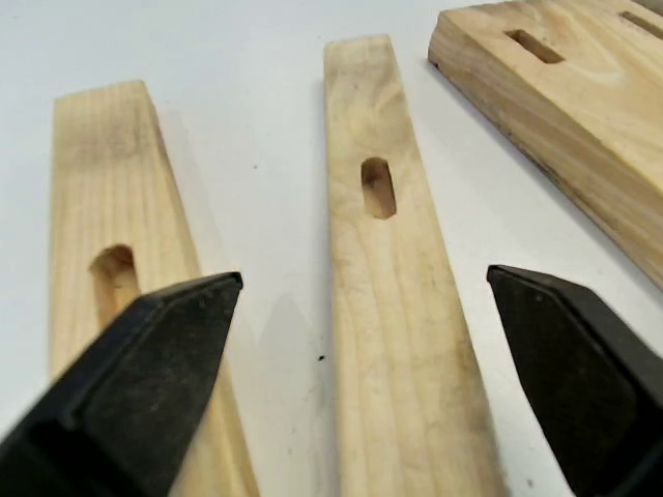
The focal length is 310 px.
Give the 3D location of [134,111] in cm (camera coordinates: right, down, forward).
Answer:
(-10.2, -7.5, 15.3)

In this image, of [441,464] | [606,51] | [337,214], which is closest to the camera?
[441,464]

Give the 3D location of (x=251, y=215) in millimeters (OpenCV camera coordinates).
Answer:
(-43, -23, 147)

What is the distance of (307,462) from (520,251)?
119 millimetres

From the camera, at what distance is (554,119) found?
0.485ft

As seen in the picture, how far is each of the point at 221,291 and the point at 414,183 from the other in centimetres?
8.4

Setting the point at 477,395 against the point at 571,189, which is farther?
the point at 571,189

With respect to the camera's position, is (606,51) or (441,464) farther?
(606,51)

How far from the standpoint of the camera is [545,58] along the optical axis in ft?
0.573

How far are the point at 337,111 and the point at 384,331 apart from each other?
10.9 cm

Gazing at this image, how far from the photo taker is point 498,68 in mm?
167

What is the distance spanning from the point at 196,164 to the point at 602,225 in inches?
7.83

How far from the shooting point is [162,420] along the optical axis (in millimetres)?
63

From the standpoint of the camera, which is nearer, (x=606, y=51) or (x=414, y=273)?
(x=414, y=273)

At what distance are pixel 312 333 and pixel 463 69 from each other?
7.07 inches

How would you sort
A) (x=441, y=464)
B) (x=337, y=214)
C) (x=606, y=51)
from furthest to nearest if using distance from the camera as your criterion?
(x=606, y=51)
(x=337, y=214)
(x=441, y=464)

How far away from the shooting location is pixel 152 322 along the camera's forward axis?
61 mm

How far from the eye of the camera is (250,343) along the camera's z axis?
117mm

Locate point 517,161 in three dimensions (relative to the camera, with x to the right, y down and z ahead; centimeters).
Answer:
(9.3, -5.6, 16.7)

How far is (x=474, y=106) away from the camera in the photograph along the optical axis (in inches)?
7.53

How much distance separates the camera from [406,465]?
3.12 inches

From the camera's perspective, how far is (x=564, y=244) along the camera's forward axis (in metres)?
0.140

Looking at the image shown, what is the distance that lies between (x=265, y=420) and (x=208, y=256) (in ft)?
0.237
